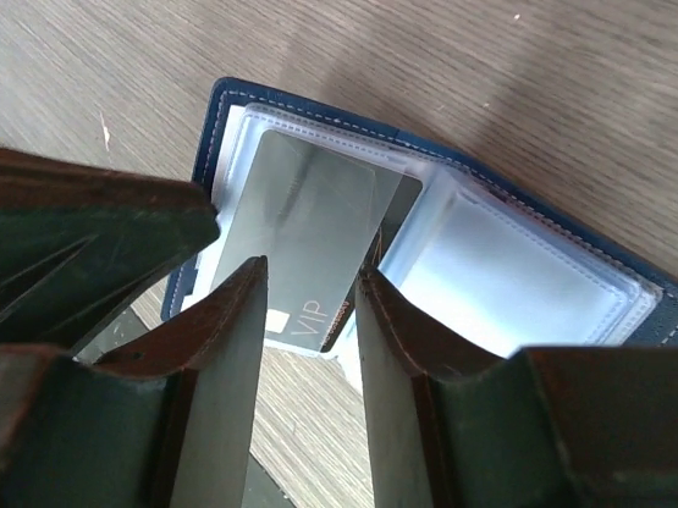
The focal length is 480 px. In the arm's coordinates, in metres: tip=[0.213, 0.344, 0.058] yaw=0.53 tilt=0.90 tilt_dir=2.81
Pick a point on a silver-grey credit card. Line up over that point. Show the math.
Silver-grey credit card: at (304, 227)
Where the gripper would land: (333, 262)
Offset right in the picture ≈ -0.007 m
Offset up in the picture ≈ 0.012 m
Picture right, in the arm's axes = (cos(yaw), sin(yaw)) = (cos(0.53), sin(0.53)) = (0.863, 0.506)
Picture up, in the arm's axes = (-sin(yaw), cos(yaw)) = (-0.506, 0.863)
Move = offset right × picture right + offset up × picture up = -0.007 × (0.863, 0.506) + 0.012 × (-0.506, 0.863) = (-0.012, 0.007) m
Target = tip + move = (0.213, 0.344) + (-0.012, 0.007) = (0.201, 0.351) m
Length of the move = √((-0.012)² + 0.007²) = 0.014 m
Already lined up (within 0.02 m)? 0.014 < 0.02, so yes
